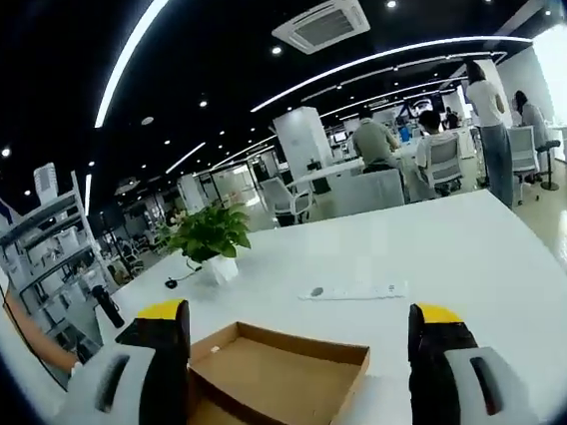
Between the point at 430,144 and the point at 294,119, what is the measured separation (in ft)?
12.887

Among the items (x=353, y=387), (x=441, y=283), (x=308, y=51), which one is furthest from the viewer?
(x=308, y=51)

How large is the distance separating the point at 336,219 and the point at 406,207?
1.232ft

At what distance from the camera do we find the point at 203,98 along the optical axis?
3073 mm

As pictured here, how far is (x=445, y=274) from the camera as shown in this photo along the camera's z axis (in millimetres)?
392

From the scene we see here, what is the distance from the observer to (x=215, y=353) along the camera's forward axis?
13.66 inches

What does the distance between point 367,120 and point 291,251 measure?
213.6 centimetres

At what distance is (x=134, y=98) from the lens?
2.125m

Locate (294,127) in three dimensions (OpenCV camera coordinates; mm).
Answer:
(288, -2210, 5141)

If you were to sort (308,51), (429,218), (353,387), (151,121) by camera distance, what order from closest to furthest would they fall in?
1. (353,387)
2. (429,218)
3. (308,51)
4. (151,121)

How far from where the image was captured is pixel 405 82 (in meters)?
4.308

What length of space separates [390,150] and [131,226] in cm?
640.0

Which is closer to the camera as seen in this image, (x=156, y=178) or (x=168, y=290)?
(x=168, y=290)

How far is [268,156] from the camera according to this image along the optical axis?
579.1 cm

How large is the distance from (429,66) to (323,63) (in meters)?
3.196

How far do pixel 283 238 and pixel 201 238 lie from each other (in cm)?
48.1

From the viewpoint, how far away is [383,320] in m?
0.372

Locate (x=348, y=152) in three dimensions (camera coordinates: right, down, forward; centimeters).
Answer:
(172.1, -159.9, 522.5)

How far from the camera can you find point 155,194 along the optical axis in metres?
5.347

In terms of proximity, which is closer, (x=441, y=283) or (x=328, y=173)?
(x=441, y=283)

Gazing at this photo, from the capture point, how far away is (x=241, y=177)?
5632 mm

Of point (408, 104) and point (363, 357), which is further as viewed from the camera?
point (408, 104)

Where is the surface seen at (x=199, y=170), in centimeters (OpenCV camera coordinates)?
(-245.9, -123.0, 570.8)
